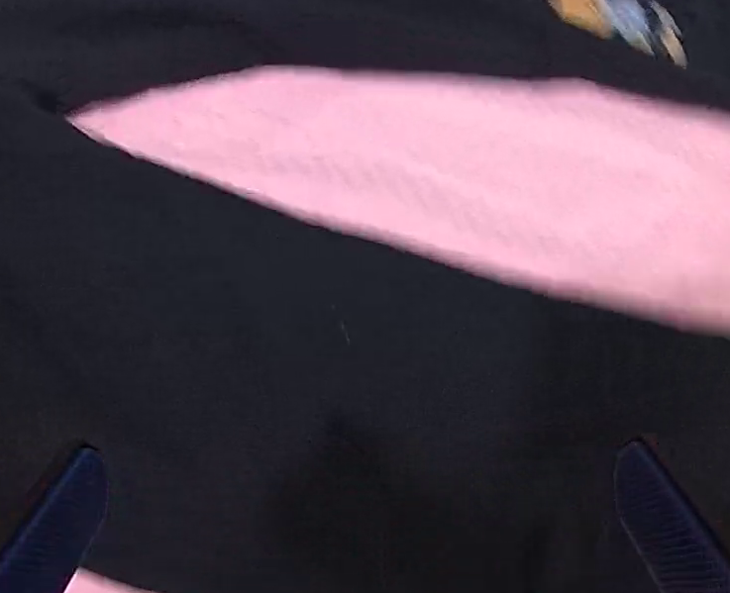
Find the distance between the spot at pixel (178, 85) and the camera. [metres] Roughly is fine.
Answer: 0.27 metres
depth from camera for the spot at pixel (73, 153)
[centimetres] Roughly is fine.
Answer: 24 centimetres
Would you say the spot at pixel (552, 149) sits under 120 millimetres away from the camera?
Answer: No
